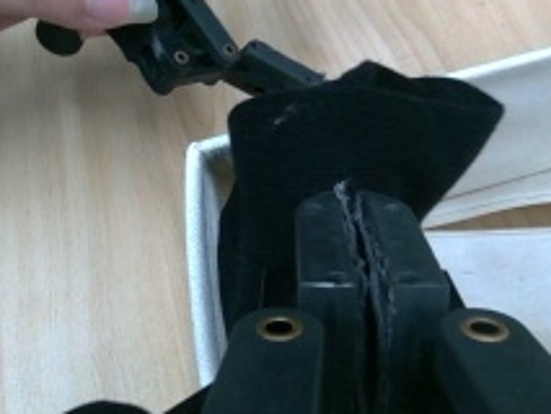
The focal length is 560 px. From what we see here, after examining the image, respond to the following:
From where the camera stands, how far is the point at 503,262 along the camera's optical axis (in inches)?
9.07

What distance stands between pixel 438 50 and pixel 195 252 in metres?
0.212

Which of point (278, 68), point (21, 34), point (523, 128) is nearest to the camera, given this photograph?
point (523, 128)

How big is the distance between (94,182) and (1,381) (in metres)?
0.103

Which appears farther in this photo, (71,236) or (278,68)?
(71,236)

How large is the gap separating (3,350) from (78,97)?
0.459 feet

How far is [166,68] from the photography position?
0.222 m

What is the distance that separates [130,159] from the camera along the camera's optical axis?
0.297 m

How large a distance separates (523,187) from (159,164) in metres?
0.178

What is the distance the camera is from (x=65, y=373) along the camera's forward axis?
9.97 inches

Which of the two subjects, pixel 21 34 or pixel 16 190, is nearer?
pixel 16 190

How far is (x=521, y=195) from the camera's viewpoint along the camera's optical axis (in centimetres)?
24.3

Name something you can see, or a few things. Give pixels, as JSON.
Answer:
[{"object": "black cloth", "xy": [350, 146]}]

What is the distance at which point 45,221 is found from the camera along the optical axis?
11.31 inches

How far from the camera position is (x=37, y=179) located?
29.8 centimetres

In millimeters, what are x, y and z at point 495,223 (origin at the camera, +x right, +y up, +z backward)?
(98, -7, -246)

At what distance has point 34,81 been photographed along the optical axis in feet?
1.071

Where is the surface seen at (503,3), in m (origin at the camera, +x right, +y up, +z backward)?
(0.130, 0.116, -0.313)
